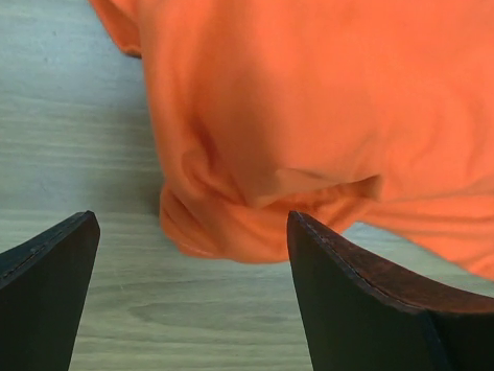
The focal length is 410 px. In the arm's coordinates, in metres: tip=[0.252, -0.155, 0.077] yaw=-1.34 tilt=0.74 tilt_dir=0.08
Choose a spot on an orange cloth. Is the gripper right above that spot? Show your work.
Orange cloth: at (291, 108)
Going straight down, the gripper lands at: (183, 200)
Gap right in the image ~ 0.038 m
Gap up in the image ~ 0.040 m
Image right, in the arm's axes = (cos(yaw), sin(yaw)) = (cos(-1.34), sin(-1.34)) = (0.229, -0.973)
Image up, in the arm's axes = (-sin(yaw), cos(yaw)) = (0.973, 0.229)
Move = gap right * image right + gap up * image up = 0.038 * (0.229, -0.973) + 0.040 * (0.973, 0.229) = (0.048, -0.028) m
New position = tip + move = (0.252, -0.155) + (0.048, -0.028) = (0.300, -0.183) m
Distance to move = sqrt(0.048**2 + (-0.028)**2) = 0.056 m
Lined up (within 0.02 m)? 0.056 >= 0.02, so no
